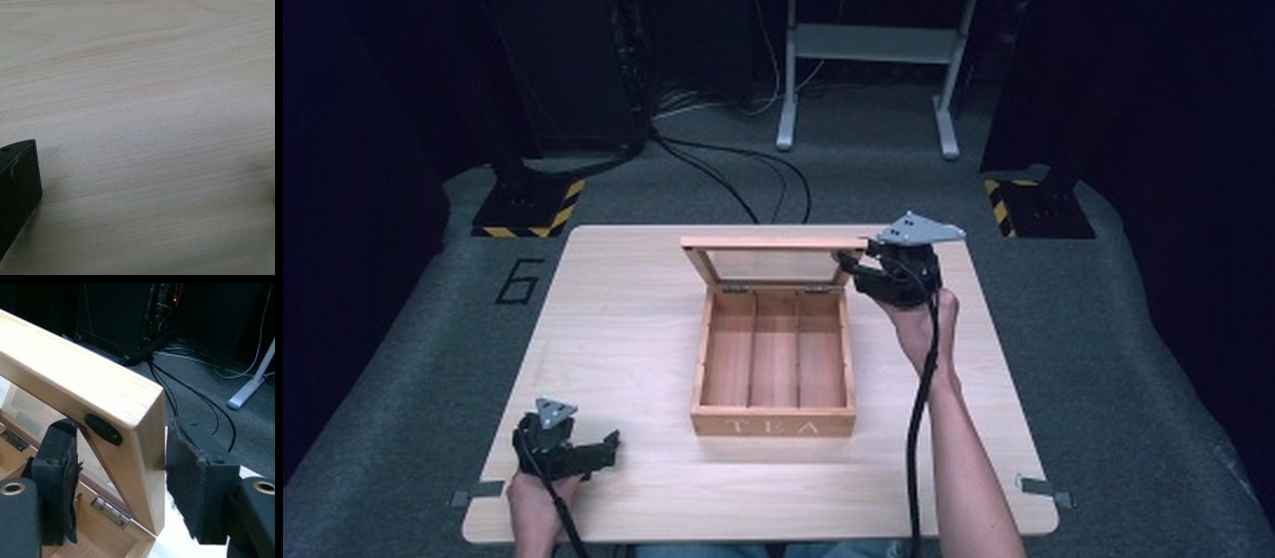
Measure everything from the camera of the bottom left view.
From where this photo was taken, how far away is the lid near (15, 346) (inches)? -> 3 inches, roughly.
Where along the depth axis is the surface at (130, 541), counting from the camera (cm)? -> Estimated at 26 centimeters.
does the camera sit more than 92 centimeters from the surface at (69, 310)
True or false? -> True.
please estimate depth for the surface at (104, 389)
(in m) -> 0.07 meters, roughly.
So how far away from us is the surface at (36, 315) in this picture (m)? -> It's roughly 1.63 meters from the lens.
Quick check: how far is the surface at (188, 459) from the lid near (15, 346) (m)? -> The distance is about 0.06 meters.
